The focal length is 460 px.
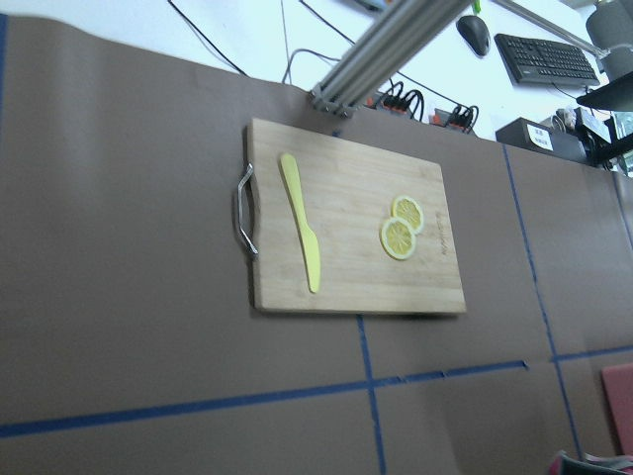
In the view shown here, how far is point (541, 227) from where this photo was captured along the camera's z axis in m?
0.878

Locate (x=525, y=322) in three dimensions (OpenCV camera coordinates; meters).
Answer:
(0.348, 0.137, 0.766)

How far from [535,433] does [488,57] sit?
0.898m

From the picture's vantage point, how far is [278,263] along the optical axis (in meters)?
0.537

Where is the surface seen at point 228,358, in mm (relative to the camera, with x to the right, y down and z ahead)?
(-94, 126, 490)

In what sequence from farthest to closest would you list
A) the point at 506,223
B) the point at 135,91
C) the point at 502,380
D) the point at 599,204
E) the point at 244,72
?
the point at 599,204 → the point at 506,223 → the point at 244,72 → the point at 502,380 → the point at 135,91

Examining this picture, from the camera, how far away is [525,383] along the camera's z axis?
0.722m

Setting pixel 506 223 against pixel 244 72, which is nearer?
pixel 244 72

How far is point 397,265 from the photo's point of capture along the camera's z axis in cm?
63.4

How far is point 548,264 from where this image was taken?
0.854 meters

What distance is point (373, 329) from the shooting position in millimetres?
600

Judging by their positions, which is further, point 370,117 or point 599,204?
point 599,204

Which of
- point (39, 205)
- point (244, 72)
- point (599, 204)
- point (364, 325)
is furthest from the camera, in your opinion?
point (599, 204)

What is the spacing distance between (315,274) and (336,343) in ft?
0.294

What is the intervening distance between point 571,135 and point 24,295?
1208 mm

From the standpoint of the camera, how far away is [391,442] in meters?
0.562

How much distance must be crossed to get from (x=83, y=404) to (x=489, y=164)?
0.743 meters

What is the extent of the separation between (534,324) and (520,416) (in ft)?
0.531

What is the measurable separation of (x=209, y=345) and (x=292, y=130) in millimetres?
296

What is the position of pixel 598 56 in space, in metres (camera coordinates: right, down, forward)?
(0.942, -0.613, 1.530)

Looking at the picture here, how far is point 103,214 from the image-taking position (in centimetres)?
46.7

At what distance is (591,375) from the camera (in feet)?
2.686

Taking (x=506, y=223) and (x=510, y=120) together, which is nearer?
(x=506, y=223)
